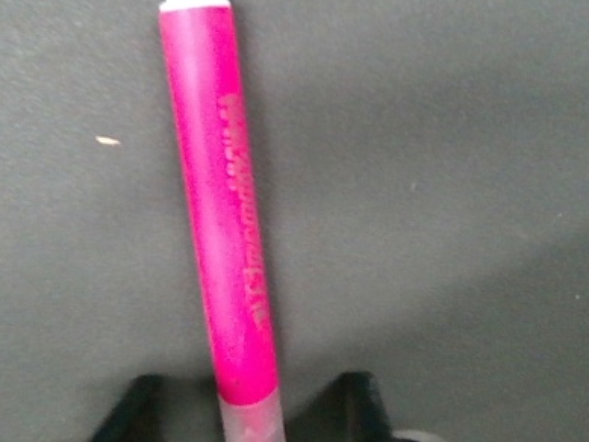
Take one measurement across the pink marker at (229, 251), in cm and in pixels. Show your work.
True size ~ 1.6 cm
Endpoints: (197, 256), (261, 248)
Apparent size = sqrt((261 - 197)**2 + (256 - 248)**2) = 64 px
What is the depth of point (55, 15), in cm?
13.6
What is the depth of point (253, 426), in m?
0.147
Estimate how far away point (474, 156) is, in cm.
14.5
